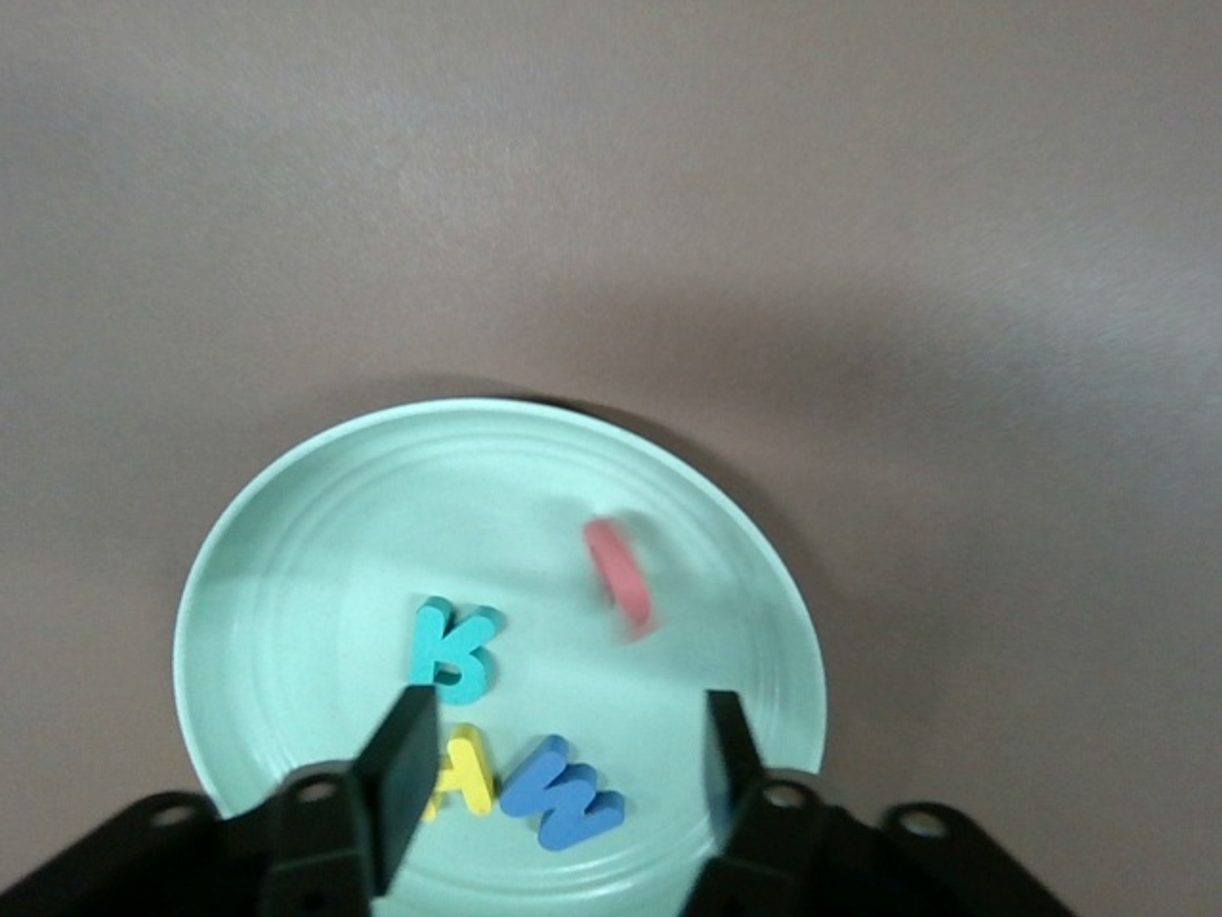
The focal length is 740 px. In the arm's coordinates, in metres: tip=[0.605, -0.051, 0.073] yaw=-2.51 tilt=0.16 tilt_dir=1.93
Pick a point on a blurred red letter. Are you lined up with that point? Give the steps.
Blurred red letter: at (619, 574)
Where the gripper would land: (594, 604)
Error right in the image ≈ 0.008 m
Error up in the image ≈ 0.013 m
Image right, in the arm's axes = (cos(yaw), sin(yaw)) = (cos(-2.51), sin(-2.51)) = (-0.807, -0.590)
Image up, in the arm's axes = (-sin(yaw), cos(yaw)) = (0.590, -0.807)
Move = error right · image right + error up · image up = 0.008 · (-0.807, -0.590) + 0.013 · (0.590, -0.807) = (0.001, -0.015) m
New position = tip + move = (0.605, -0.051) + (0.001, -0.015) = (0.606, -0.066) m
Distance to move = √(0.001² + (-0.015)²) = 0.015 m
Lined up (within 0.02 m)? 0.015 < 0.02, so yes
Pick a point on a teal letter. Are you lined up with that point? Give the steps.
Teal letter: at (455, 648)
Where the gripper would land: (594, 604)
Error right in the image ≈ -0.045 m
Error up in the image ≈ -0.013 m
Image right, in the arm's axes = (cos(yaw), sin(yaw)) = (cos(-2.51), sin(-2.51)) = (-0.807, -0.590)
Image up, in the arm's axes = (-sin(yaw), cos(yaw)) = (0.590, -0.807)
Move = error right · image right + error up · image up = -0.045 · (-0.807, -0.590) + (-0.013) · (0.590, -0.807) = (0.029, 0.037) m
New position = tip + move = (0.605, -0.051) + (0.029, 0.037) = (0.634, -0.014) m
Distance to move = √(0.029² + 0.037²) = 0.047 m
Lined up (within 0.02 m)? 0.047 ≥ 0.02, so no
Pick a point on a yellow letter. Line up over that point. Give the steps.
Yellow letter: at (463, 770)
Where the gripper would land: (594, 604)
Error right in the image ≈ -0.046 m
Error up in the image ≈ -0.058 m
Image right, in the arm's axes = (cos(yaw), sin(yaw)) = (cos(-2.51), sin(-2.51)) = (-0.807, -0.590)
Image up, in the arm's axes = (-sin(yaw), cos(yaw)) = (0.590, -0.807)
Move = error right · image right + error up · image up = -0.046 · (-0.807, -0.590) + (-0.058) · (0.590, -0.807) = (0.003, 0.074) m
New position = tip + move = (0.605, -0.051) + (0.003, 0.074) = (0.608, 0.023) m
Distance to move = √(0.003² + 0.074²) = 0.074 m
Lined up to begin with (within 0.02 m)? 0.074 ≥ 0.02, so no
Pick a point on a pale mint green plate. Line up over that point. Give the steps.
Pale mint green plate: at (306, 574)
Where the gripper would land: (594, 604)
Error right in the image ≈ -0.091 m
Error up in the image ≈ 0.013 m
Image right, in the arm's axes = (cos(yaw), sin(yaw)) = (cos(-2.51), sin(-2.51)) = (-0.807, -0.590)
Image up, in the arm's axes = (-sin(yaw), cos(yaw)) = (0.590, -0.807)
Move = error right · image right + error up · image up = -0.091 · (-0.807, -0.590) + 0.013 · (0.590, -0.807) = (0.081, 0.043) m
New position = tip + move = (0.605, -0.051) + (0.081, 0.043) = (0.686, -0.008) m
Distance to move = √(0.081² + 0.043²) = 0.092 m
Lined up to begin with (within 0.02 m)? 0.092 ≥ 0.02, so no
